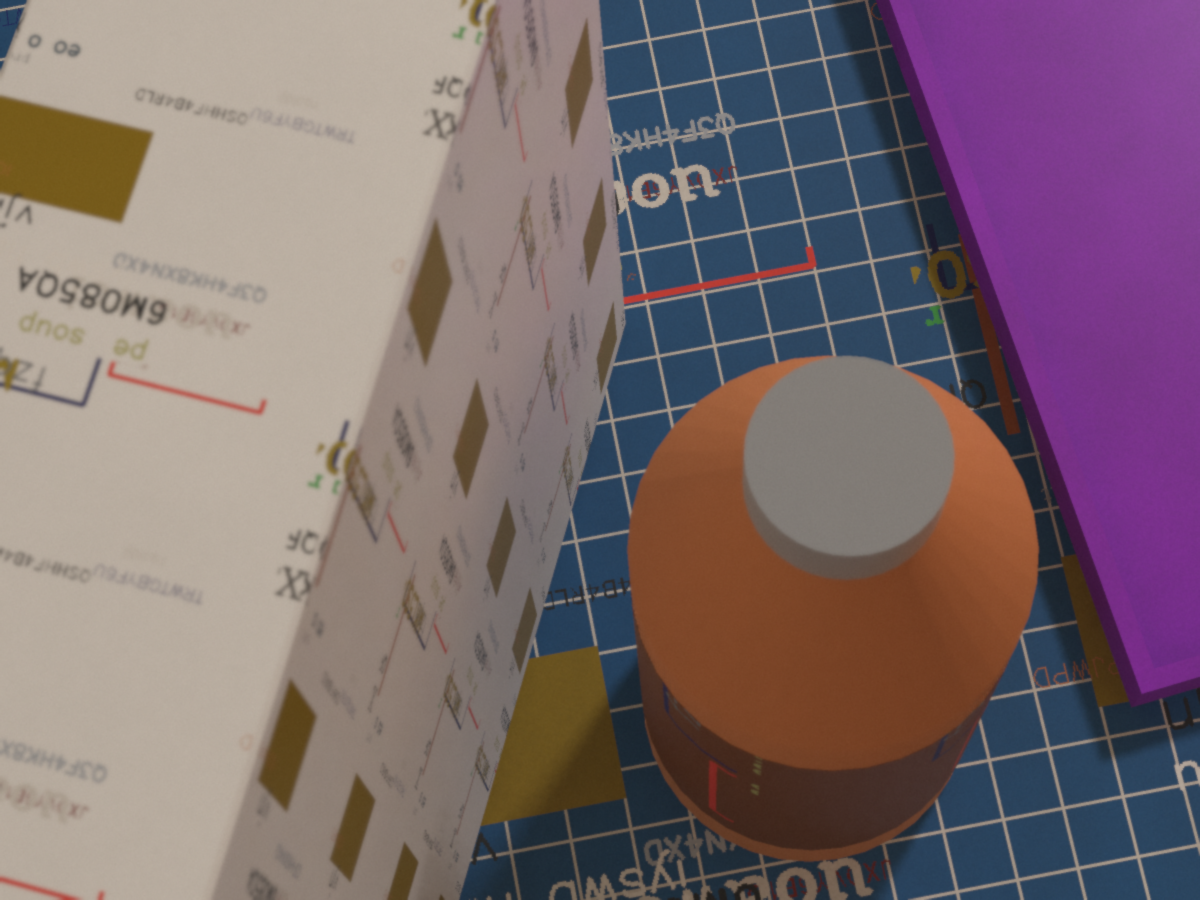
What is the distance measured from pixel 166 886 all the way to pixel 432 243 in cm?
8.8

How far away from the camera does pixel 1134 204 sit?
0.551 meters

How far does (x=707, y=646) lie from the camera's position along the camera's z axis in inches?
15.79

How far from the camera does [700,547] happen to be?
0.397 meters

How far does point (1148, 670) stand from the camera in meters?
0.510

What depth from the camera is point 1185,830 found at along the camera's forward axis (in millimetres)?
513

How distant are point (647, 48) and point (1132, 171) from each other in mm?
109

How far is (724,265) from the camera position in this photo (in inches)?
21.79

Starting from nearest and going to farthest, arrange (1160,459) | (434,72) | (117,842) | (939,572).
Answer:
(117,842) → (434,72) → (939,572) → (1160,459)

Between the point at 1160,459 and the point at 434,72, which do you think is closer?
the point at 434,72

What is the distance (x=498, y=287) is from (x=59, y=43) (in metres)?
0.082

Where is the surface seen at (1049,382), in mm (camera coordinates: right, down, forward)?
(92, -14, 529)

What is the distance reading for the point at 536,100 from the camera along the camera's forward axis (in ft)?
1.235

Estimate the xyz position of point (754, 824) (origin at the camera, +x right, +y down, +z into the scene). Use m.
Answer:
(0.029, 0.070, 0.483)

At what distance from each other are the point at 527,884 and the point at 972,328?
150 mm

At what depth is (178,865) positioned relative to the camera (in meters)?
0.297

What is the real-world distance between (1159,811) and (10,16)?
0.999 feet

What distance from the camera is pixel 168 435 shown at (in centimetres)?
31.3

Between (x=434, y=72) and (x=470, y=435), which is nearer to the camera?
(x=434, y=72)

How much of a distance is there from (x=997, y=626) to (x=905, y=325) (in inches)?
6.07

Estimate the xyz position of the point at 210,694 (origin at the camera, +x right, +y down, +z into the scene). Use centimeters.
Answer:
(-4.6, 2.9, 30.3)

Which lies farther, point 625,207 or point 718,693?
point 625,207

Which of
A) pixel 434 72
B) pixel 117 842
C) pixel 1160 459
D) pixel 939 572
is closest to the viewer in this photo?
pixel 117 842
